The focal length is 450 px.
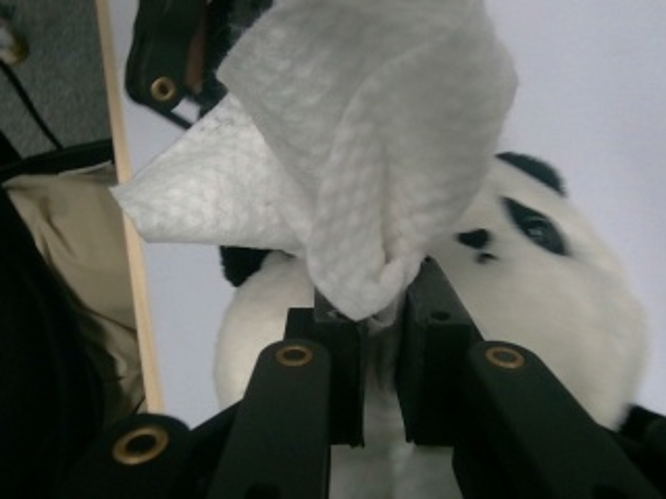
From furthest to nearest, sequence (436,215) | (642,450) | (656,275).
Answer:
(656,275) → (436,215) → (642,450)

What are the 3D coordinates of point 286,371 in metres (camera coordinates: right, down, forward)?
(-0.007, 0.018, 0.067)

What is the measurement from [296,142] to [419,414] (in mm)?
52

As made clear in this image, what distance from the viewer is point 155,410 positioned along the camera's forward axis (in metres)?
0.211

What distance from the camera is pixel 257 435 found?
0.178 feet

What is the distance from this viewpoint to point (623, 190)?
0.782 ft

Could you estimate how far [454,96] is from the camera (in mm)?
71

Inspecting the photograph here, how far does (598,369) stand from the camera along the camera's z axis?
9.4 centimetres

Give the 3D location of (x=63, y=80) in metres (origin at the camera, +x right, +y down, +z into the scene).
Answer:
(-0.615, -0.387, 1.016)

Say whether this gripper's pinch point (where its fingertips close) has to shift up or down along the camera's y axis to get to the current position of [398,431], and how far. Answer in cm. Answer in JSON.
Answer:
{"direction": "down", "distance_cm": 2.9}

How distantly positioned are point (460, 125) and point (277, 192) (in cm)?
3.6

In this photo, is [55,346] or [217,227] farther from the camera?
[55,346]

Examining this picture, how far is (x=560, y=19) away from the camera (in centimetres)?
26.7

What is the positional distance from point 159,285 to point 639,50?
0.975 feet

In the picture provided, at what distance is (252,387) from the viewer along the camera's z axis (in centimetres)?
6.3

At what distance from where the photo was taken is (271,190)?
9.0 centimetres

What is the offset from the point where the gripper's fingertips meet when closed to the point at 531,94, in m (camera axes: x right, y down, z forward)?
(0.104, -0.093, 0.141)

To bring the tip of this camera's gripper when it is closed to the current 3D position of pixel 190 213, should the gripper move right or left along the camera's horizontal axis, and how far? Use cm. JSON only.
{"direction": "left", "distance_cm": 3.6}

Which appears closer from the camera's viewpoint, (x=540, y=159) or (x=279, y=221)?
(x=279, y=221)

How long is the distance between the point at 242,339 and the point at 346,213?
45 millimetres

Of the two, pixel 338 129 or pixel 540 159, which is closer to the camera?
pixel 338 129

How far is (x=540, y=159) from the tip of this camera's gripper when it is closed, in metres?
0.174

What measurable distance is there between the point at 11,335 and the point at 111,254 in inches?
3.00

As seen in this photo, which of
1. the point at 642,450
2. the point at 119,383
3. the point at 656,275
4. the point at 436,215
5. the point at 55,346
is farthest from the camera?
the point at 119,383

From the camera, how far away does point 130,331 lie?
33.1cm

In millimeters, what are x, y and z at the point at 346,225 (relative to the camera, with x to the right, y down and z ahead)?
(2, -4, 77)

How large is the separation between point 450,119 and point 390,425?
0.058 meters
